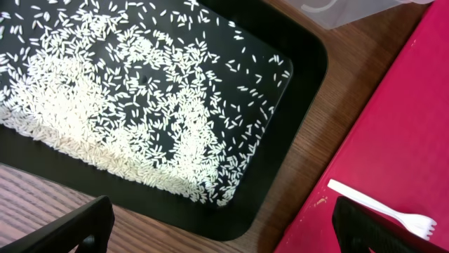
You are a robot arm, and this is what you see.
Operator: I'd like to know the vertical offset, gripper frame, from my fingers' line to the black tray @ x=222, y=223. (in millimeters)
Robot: down 97 mm
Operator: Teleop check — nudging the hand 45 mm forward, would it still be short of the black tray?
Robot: yes
